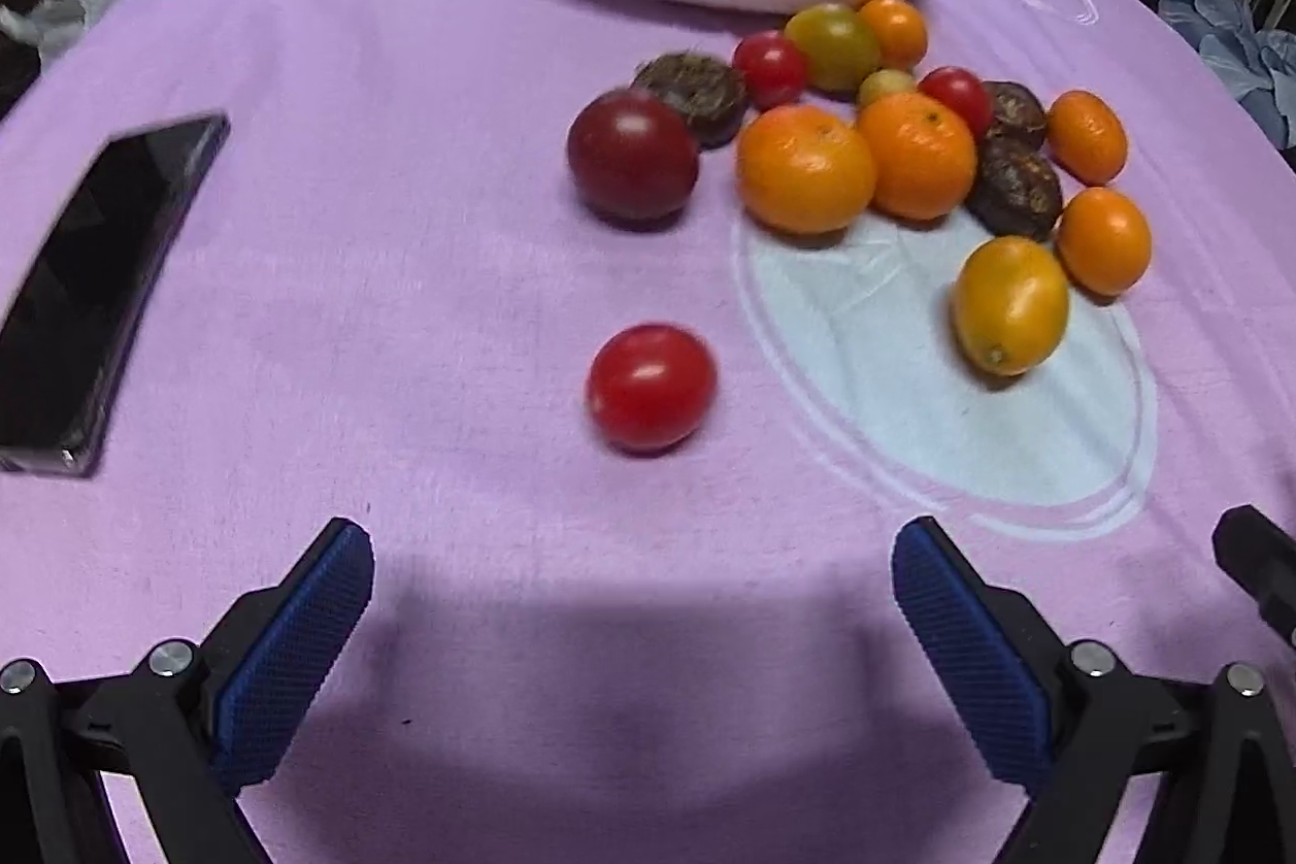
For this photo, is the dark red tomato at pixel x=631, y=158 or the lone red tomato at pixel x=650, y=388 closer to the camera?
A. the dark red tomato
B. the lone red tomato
B.
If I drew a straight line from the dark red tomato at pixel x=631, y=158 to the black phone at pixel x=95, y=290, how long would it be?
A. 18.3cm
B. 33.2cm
A.
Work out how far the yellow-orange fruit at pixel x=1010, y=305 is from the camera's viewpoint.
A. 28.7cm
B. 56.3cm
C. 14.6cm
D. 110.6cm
C.
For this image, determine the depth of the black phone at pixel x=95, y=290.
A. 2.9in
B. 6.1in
B.
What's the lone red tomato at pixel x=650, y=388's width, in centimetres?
3.0cm
